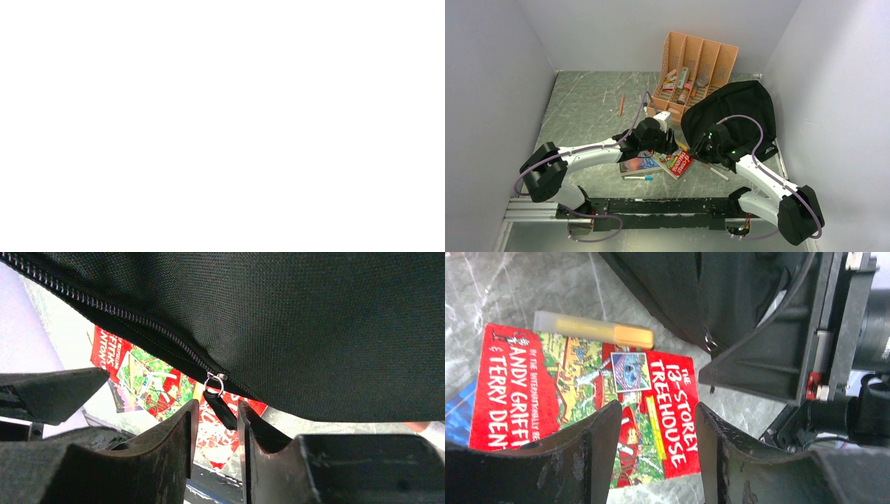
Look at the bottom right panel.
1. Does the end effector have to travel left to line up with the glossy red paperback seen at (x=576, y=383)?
Yes
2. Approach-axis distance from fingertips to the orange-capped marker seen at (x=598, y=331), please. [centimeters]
9.5 centimeters
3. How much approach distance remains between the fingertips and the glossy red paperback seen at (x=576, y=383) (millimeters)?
35 millimeters
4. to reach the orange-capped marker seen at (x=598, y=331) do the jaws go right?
No
